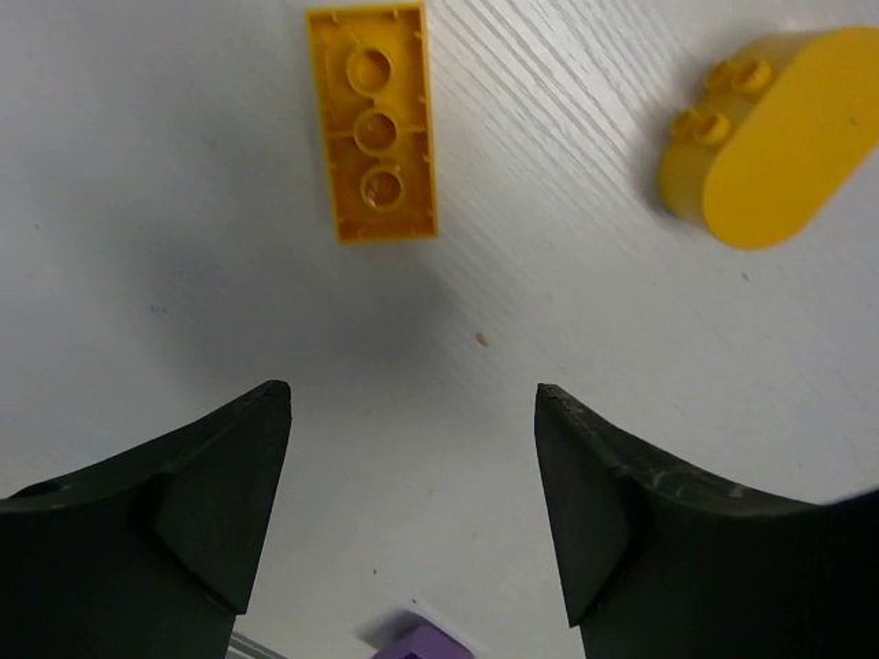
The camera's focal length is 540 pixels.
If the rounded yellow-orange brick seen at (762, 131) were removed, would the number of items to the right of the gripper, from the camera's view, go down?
yes

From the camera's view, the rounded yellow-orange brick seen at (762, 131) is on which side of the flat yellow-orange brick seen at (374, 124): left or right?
right

